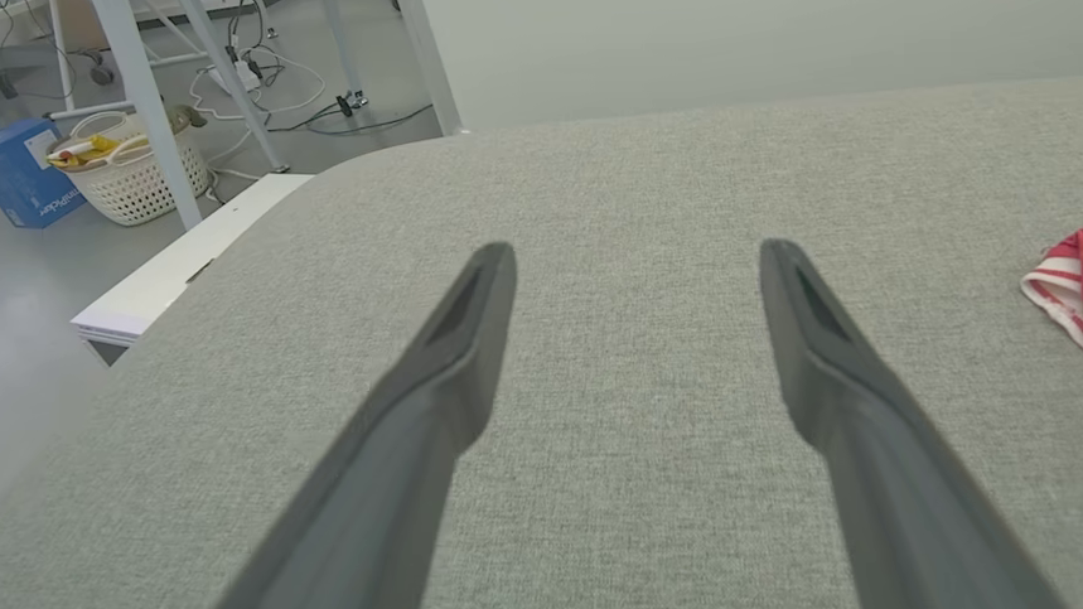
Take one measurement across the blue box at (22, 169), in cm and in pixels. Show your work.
True size ≈ 22.5 cm
Opposite edges: (2, 128), (48, 223)
Size in the image = √((48 − 2)² + (223 − 128)²) = 106 px
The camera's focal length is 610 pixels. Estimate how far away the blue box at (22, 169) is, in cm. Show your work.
Depth = focal length × true size / size in the image = 610 × 22.5 / 106 = 129.5 cm
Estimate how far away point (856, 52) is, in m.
0.641
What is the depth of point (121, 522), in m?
0.233
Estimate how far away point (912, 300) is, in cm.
25.1
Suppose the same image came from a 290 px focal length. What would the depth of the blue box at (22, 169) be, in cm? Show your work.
Depth = focal length × true size / size in the image = 290 × 22.5 / 106 = 61.6 cm
